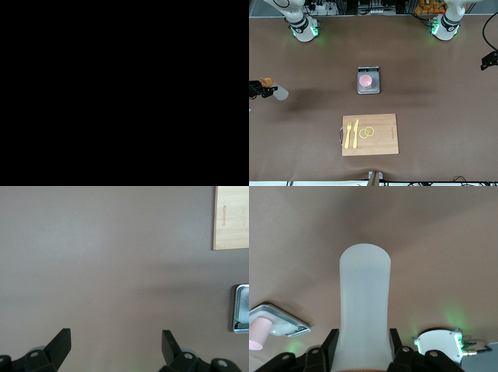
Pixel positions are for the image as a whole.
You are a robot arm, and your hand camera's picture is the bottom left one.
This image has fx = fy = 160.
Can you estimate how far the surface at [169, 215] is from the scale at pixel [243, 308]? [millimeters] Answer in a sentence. Between the scale at pixel [243, 308] and the surface at [169, 215], the distance is 451 mm.
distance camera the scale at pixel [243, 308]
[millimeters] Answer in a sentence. The scale at pixel [243, 308] lies at roughly 579 mm from the camera.
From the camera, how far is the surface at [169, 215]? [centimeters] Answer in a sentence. The range from the camera to the surface at [169, 215] is 55.5 cm.
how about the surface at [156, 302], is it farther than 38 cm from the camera Yes.
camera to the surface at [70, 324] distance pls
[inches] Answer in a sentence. From the lens, the surface at [70, 324] is about 24.5 in away.
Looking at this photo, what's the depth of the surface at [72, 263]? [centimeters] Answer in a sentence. Seen from the camera, the surface at [72, 263] lies at a depth of 58.1 cm.
